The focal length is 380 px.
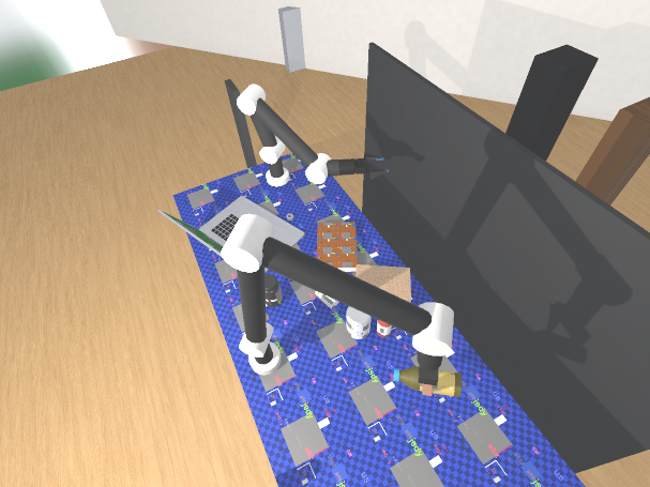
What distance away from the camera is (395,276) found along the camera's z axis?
1250 mm

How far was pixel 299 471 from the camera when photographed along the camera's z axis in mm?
962

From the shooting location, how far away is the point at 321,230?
1.43m

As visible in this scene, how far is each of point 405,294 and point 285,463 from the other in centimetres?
58.9

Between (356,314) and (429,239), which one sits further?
(429,239)

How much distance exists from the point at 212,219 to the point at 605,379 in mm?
1446

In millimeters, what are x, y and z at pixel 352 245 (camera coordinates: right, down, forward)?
(102, 8, 1376)

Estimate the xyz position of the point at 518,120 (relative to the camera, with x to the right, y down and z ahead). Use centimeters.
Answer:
(109.3, -69.4, 212.8)

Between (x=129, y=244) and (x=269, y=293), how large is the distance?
188.8cm

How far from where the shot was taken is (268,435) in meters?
1.02

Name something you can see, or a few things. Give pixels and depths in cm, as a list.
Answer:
- book (337, 245): 137.9 cm
- jar (272, 291): 118.8 cm
- bottle (444, 384): 89.1 cm
- can (358, 323): 109.5 cm

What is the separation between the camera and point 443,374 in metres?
0.91

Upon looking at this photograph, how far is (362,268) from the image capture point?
127.8cm

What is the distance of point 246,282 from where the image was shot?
732 mm

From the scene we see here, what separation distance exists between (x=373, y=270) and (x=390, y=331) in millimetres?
214

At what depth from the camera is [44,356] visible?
2132mm

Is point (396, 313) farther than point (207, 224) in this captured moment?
No

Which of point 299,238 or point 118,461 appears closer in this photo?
point 299,238
